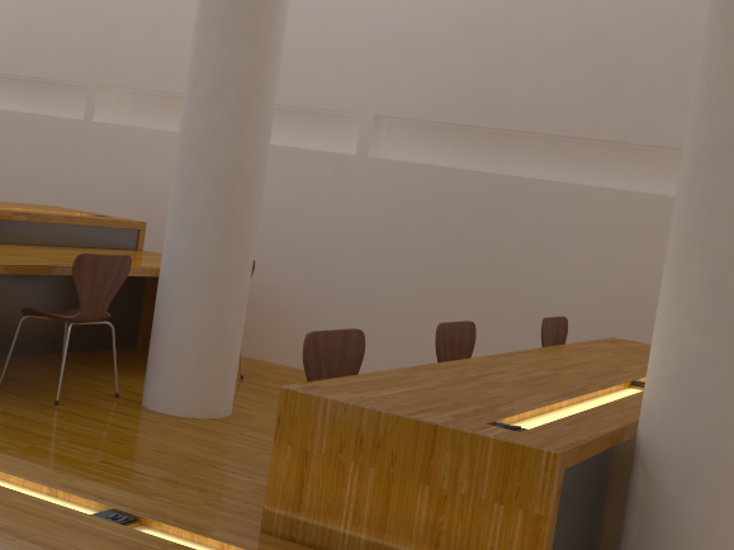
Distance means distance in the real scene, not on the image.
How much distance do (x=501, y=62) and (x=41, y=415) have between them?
3.29 metres

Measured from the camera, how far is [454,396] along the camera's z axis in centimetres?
312

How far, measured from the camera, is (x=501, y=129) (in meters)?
6.57

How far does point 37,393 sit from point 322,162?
2506mm

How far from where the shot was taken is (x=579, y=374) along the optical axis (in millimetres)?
3998

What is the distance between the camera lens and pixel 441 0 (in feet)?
22.0

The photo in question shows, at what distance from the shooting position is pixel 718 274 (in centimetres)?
280

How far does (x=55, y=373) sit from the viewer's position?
19.2ft

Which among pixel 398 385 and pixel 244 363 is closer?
pixel 398 385

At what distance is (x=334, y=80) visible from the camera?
23.1ft

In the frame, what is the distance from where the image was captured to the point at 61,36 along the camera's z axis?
8066 mm

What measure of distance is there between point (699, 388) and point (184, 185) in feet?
9.85

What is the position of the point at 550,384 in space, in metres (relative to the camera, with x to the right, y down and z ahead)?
(0.60, 0.36, 3.63)

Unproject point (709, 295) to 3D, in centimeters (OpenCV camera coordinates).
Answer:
(86, 5, 281)

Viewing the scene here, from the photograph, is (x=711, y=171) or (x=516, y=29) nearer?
(x=711, y=171)

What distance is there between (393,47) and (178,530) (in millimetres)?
4534

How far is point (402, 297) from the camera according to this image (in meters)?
6.79

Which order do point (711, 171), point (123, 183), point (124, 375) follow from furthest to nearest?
point (123, 183), point (124, 375), point (711, 171)

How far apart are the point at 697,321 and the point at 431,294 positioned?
3901 mm

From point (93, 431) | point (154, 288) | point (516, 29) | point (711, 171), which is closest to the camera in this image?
point (711, 171)

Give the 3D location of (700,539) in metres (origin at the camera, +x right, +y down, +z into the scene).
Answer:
(0.84, 0.67, 2.81)

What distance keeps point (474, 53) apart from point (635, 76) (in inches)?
38.5

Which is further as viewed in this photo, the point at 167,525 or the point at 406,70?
the point at 406,70
